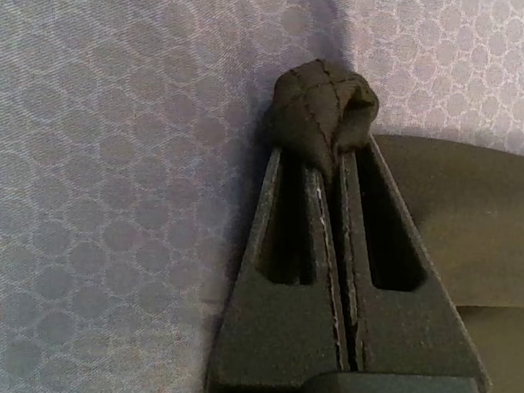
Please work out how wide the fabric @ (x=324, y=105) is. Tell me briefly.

Side to side, the width of the fabric @ (x=324, y=105) is about 0.9 inches.

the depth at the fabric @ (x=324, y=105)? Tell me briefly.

The depth of the fabric @ (x=324, y=105) is 4.2 inches.

